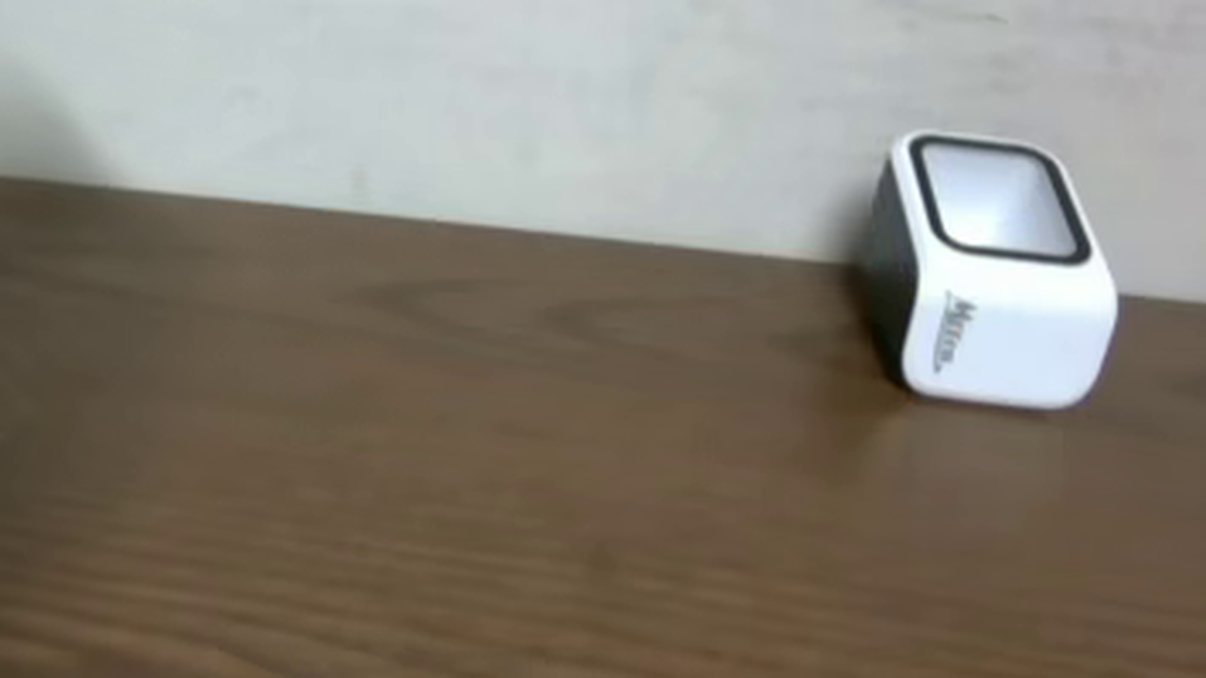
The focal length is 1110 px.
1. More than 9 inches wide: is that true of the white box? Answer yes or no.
No
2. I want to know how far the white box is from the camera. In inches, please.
18.4 inches
